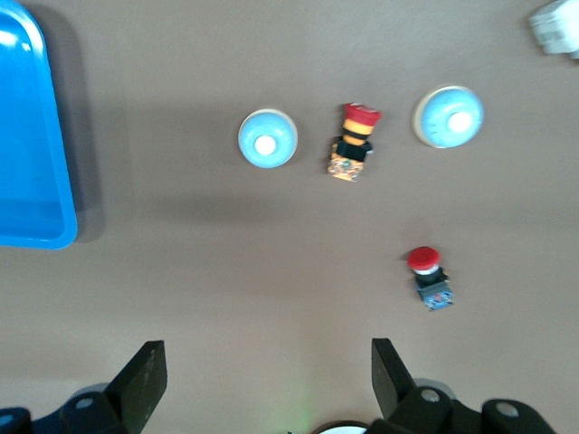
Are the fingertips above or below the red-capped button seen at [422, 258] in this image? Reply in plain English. In the image, the fingertips are below the red-capped button seen at [422, 258].
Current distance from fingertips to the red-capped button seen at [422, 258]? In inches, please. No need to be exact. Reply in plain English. The fingertips are 12 inches from the red-capped button seen at [422, 258].
